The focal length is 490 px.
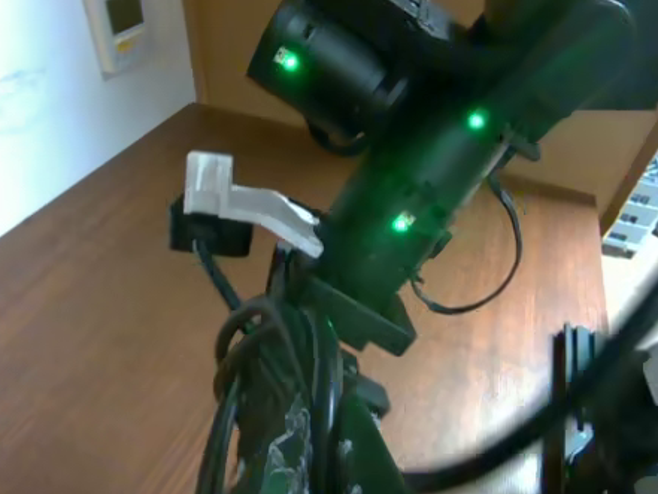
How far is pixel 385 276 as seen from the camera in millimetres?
237

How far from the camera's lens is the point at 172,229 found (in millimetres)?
236

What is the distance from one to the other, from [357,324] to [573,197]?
745mm

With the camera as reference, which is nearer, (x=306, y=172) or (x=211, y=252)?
(x=211, y=252)

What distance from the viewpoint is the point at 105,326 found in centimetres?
56.6

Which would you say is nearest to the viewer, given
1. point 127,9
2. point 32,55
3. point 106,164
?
point 32,55

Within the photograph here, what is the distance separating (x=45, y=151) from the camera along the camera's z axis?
2.307ft

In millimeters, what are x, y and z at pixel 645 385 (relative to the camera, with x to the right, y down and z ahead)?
(225, 98, 339)

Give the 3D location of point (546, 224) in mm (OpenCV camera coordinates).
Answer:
(347, -36, 765)

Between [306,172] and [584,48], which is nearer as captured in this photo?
[584,48]

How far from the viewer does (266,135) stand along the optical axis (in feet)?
3.068

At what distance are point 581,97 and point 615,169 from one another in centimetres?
71.3

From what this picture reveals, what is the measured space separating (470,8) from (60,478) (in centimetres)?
78.2

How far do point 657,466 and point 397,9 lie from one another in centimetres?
35.3

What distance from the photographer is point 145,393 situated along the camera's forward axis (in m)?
0.504

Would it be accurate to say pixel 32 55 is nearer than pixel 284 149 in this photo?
Yes

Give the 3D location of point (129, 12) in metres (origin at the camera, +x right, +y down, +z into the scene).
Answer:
(-0.320, -0.375, 0.772)

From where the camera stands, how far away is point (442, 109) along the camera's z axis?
210 mm

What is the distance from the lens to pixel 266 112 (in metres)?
0.982

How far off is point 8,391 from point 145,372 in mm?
135

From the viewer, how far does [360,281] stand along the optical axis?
23.6 cm

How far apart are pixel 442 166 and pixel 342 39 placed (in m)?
0.070

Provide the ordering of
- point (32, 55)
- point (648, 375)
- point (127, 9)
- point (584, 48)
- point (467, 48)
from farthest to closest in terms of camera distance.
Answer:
point (127, 9) > point (32, 55) > point (648, 375) > point (467, 48) > point (584, 48)
